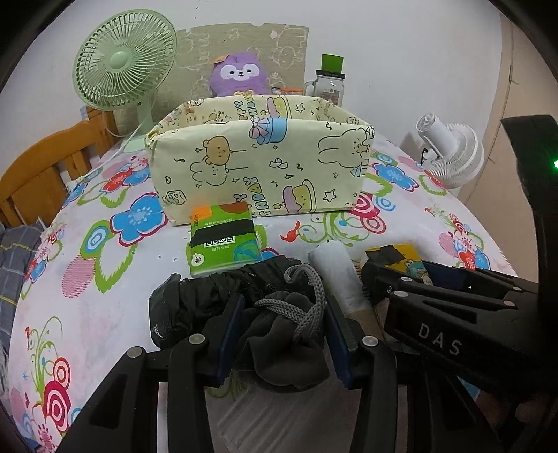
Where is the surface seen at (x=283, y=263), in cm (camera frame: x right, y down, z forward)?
(0.1, 1.2, 13.1)

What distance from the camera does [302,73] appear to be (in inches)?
18.30

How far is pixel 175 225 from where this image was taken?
199 millimetres

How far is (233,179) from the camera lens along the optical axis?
0.547ft

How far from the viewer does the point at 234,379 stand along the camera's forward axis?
0.368ft

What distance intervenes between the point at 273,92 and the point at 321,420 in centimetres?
60.8

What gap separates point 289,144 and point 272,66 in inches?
19.55

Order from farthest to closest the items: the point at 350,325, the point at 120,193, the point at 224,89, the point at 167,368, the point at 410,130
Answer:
1. the point at 410,130
2. the point at 224,89
3. the point at 120,193
4. the point at 350,325
5. the point at 167,368

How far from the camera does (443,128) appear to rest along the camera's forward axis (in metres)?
0.482

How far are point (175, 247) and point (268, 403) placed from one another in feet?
0.496

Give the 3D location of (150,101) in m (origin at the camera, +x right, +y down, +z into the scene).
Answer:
(-0.296, -0.323, 0.338)

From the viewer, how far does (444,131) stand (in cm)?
48.6

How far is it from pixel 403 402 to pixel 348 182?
0.634 feet

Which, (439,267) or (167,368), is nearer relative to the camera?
(167,368)

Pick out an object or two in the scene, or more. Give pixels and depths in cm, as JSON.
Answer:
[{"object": "green tissue pack", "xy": [223, 240], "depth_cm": 15.6}, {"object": "pale yellow fabric bin", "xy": [258, 171], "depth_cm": 16.6}, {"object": "dark grey drawstring pouch", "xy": [286, 352], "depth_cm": 8.6}]

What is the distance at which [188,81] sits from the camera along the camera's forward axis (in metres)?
0.409

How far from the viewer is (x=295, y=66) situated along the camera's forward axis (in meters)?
0.444

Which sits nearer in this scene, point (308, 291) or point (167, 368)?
point (167, 368)
